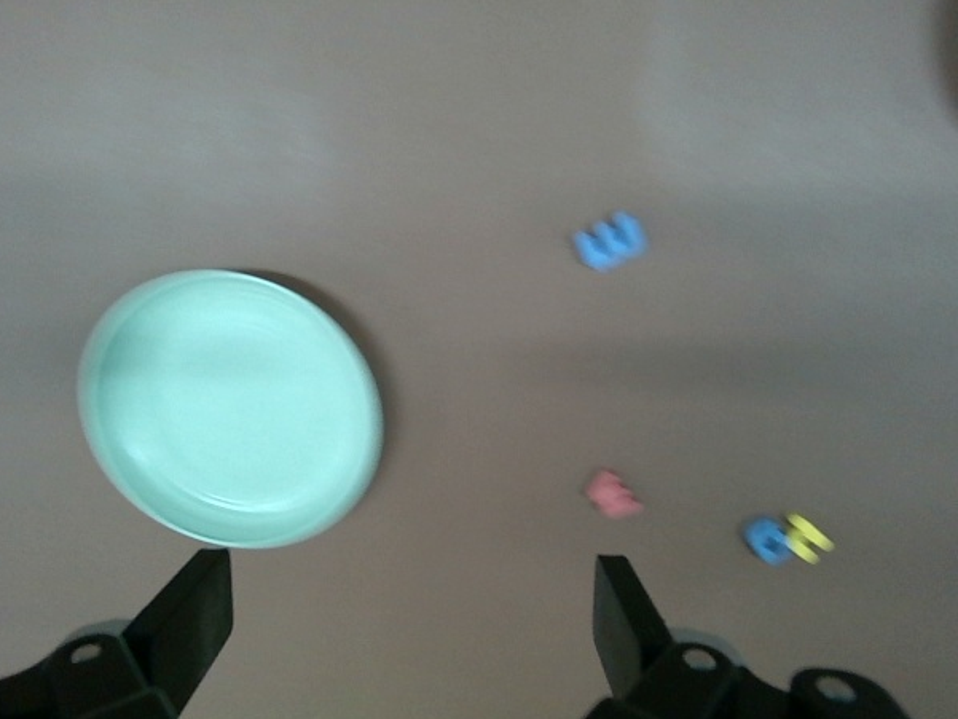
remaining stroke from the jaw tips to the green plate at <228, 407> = 27.4 cm
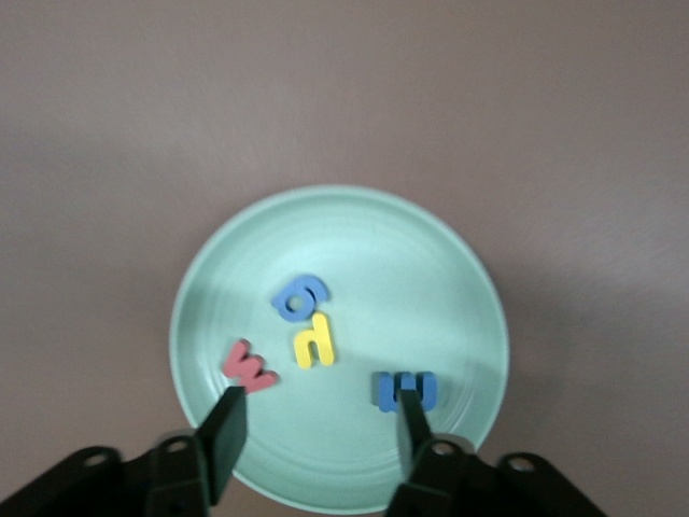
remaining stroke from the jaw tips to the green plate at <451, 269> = 9.1 cm
